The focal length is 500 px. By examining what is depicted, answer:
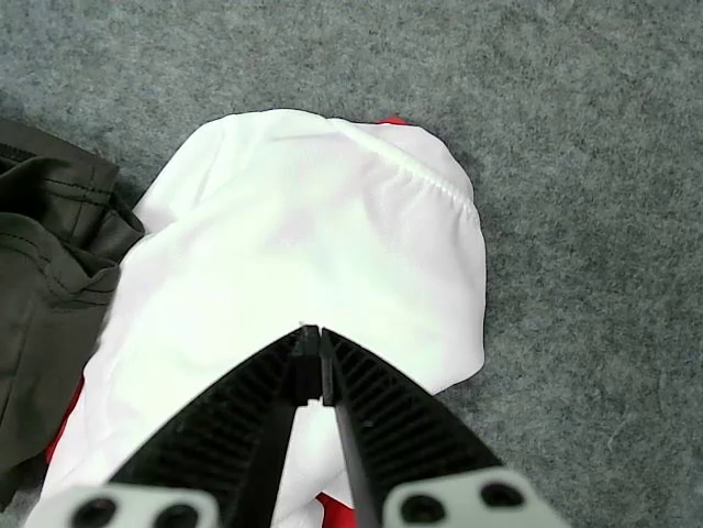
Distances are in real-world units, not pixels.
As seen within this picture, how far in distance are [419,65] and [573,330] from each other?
0.489 feet

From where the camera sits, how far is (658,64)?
23.7cm

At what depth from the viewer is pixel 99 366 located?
0.228 meters

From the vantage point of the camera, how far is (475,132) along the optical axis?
0.799ft

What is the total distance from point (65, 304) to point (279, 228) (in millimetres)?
101

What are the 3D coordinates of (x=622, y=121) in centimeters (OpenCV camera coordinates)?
(13.5, -6.5, 23.9)

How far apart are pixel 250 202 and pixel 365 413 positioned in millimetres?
139

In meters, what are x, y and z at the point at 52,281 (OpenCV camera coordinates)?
(-0.124, 0.010, 0.219)

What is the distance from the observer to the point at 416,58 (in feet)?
0.806

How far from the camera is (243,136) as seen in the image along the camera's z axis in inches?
9.39

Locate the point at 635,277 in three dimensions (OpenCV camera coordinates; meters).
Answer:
(0.142, 0.009, 0.239)

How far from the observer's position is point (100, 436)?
21.9cm

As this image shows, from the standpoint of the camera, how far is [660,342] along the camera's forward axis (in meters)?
0.239

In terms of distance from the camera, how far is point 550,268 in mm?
242

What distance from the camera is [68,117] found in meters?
0.258

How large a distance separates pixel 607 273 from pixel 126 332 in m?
0.226

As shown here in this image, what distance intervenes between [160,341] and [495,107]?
0.190 metres

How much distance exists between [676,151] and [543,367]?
12.0cm
